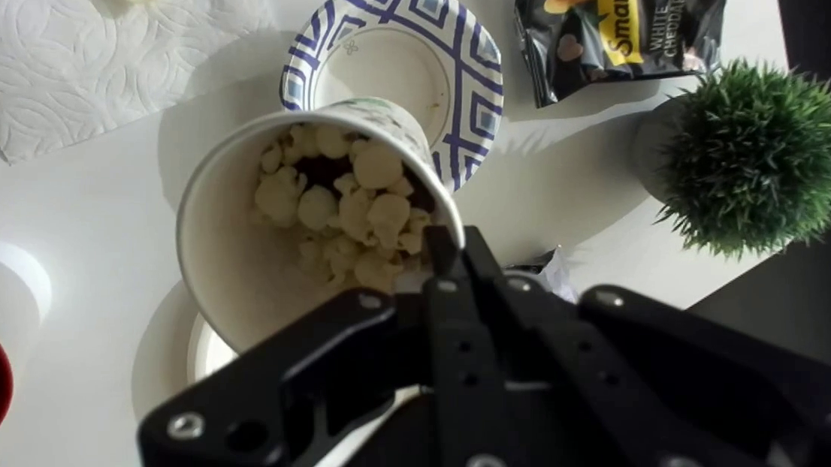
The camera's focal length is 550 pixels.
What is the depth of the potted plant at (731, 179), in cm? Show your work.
Real span ≈ 12.9 cm
Opposite edges: (731, 63), (731, 255)
Apparent span = 255 - 63 = 192 px
Distance from the camera = focal length × real span / apparent span = 550 × 12.9 / 192 = 37.0 cm
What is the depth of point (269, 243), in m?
0.208
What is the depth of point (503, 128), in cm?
41.1
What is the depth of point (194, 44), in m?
0.342
